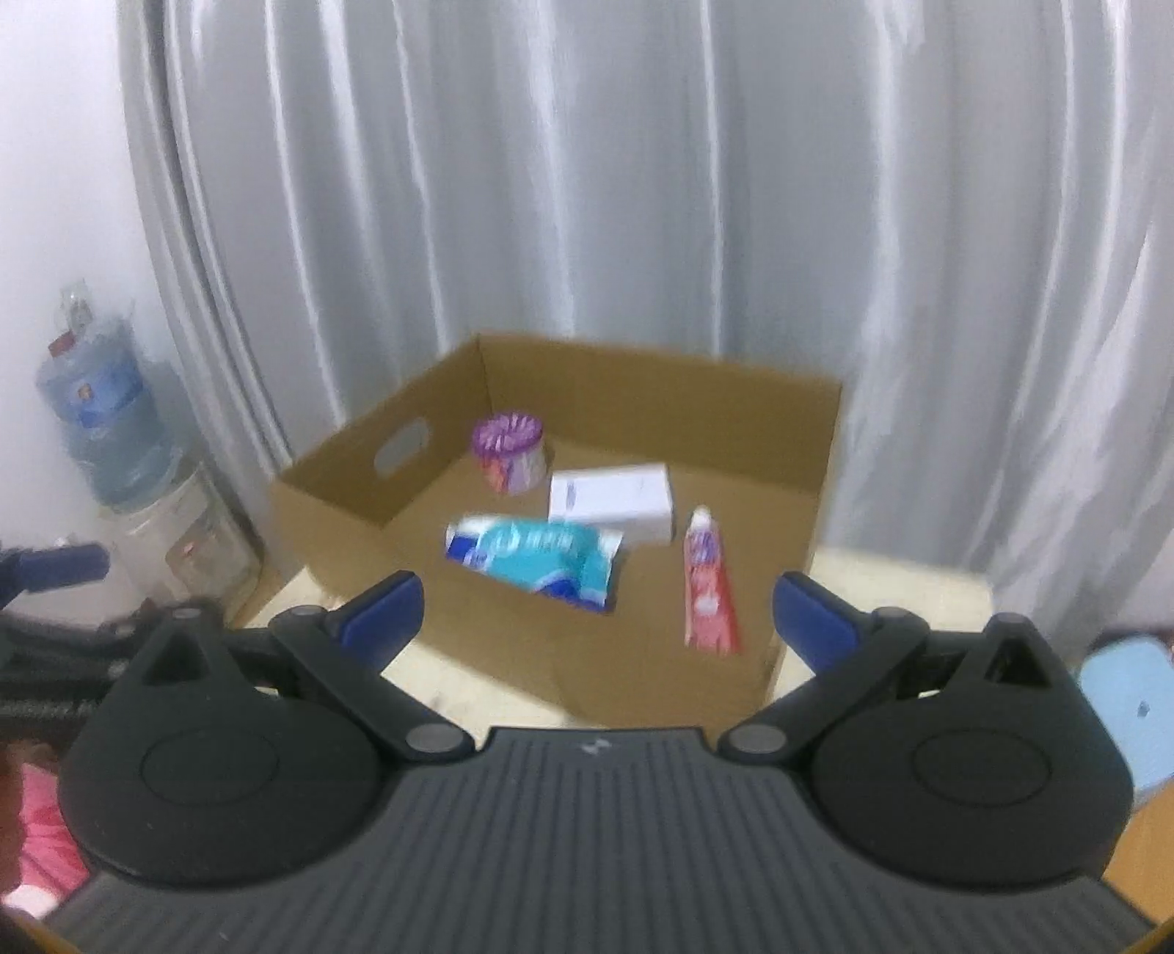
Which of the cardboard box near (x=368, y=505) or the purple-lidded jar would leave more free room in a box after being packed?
the purple-lidded jar

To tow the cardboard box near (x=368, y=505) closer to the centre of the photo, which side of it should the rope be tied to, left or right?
right

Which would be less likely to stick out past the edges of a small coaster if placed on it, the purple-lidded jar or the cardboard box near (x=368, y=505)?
the purple-lidded jar

